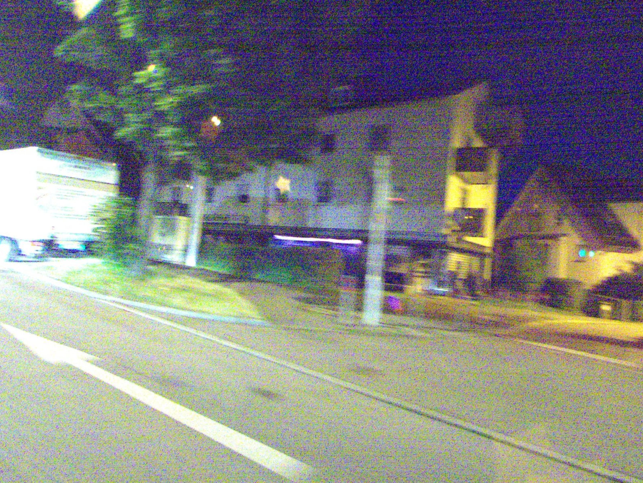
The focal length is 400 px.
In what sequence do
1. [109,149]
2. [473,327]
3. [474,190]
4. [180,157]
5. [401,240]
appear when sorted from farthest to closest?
[109,149] → [474,190] → [401,240] → [180,157] → [473,327]

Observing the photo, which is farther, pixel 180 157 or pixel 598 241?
pixel 598 241

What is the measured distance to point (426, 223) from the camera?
18.6 meters

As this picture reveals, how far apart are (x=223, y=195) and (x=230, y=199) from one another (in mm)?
769

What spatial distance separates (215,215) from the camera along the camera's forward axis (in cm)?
2664

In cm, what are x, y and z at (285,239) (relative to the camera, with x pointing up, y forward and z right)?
(9, 2338, -210)

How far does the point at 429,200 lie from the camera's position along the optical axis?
734 inches

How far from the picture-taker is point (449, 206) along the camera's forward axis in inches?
723

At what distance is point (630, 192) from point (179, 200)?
38454 millimetres

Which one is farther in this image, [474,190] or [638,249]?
[638,249]

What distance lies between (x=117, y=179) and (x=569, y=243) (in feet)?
105

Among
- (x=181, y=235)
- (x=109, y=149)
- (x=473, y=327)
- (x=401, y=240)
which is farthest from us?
(x=109, y=149)

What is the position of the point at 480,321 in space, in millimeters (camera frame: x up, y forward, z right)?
(-2167, 11132, 4488)

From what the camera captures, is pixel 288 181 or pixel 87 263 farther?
pixel 288 181

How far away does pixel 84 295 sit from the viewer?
7969 mm

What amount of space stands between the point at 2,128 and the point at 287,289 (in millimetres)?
16017

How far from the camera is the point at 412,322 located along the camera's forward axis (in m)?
8.56

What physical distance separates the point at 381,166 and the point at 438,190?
35.1ft

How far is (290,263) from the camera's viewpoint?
13.0 metres

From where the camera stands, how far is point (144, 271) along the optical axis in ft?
32.7

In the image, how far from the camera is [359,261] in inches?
812

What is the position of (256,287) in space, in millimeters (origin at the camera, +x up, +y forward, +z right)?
(-1295, 11406, -1861)

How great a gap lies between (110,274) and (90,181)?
2941 mm
